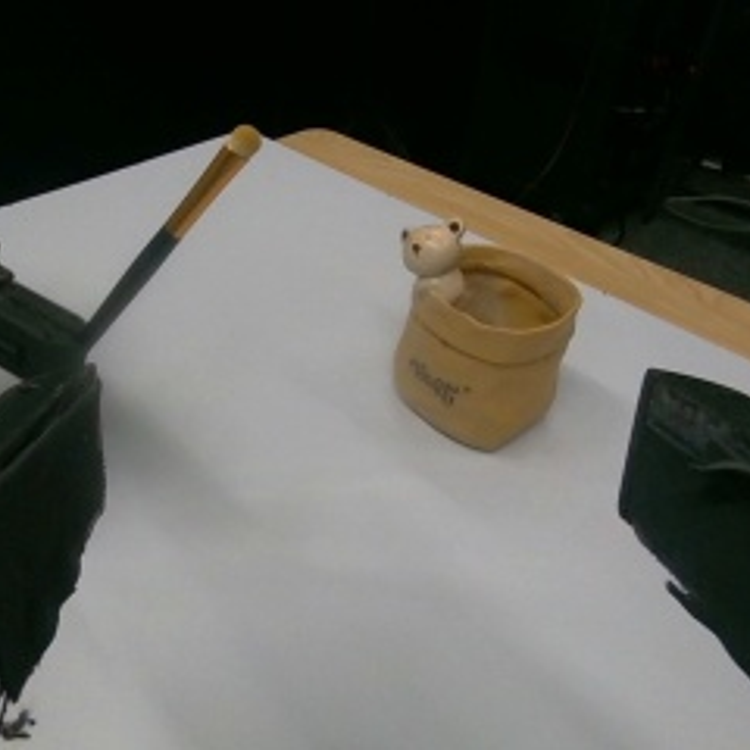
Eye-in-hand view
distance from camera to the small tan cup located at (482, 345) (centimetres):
30.4
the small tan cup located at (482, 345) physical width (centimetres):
7.3
